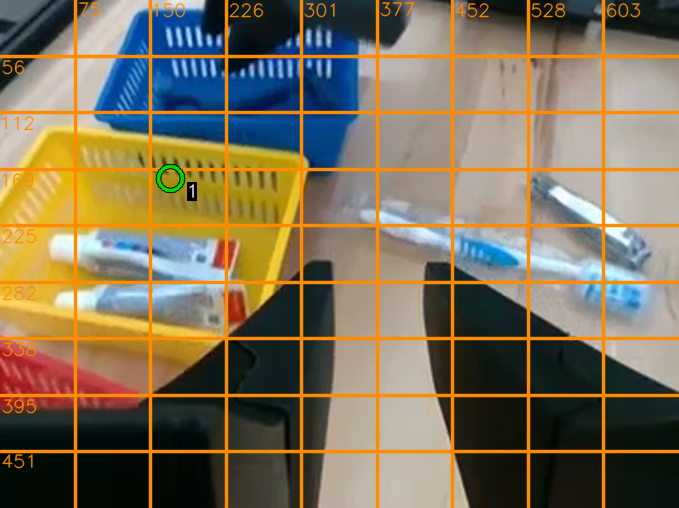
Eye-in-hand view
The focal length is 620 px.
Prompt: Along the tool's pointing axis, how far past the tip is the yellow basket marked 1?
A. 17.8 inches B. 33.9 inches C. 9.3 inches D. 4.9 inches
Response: C

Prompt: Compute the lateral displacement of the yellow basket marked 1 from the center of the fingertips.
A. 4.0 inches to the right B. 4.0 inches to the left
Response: B

